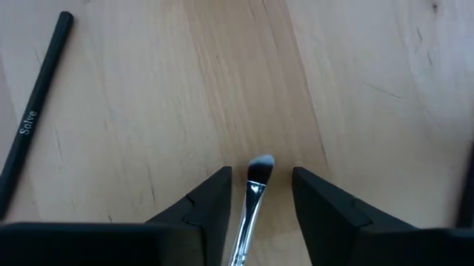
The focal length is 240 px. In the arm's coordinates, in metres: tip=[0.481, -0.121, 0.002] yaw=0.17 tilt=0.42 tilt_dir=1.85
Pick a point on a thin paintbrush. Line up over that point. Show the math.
Thin paintbrush: pixel (253, 194)
Where the gripper would land: (261, 176)
Offset right in the image ~ -0.003 m
Offset up in the image ~ -0.008 m
Image right, in the arm's axes = (cos(yaw), sin(yaw)) = (cos(0.17), sin(0.17)) = (0.986, 0.169)
Image up, in the arm's axes = (-sin(yaw), cos(yaw)) = (-0.169, 0.986)
Move = offset right * image right + offset up * image up = -0.003 * (0.986, 0.169) + (-0.008) * (-0.169, 0.986) = (-0.002, -0.008) m
New position = tip + move = (0.481, -0.121) + (-0.002, -0.008) = (0.479, -0.129) m
Length of the move = sqrt((-0.002)**2 + (-0.008)**2) = 0.008 m
Lined up to begin with (within 0.02 m)? 0.008 < 0.02, so yes
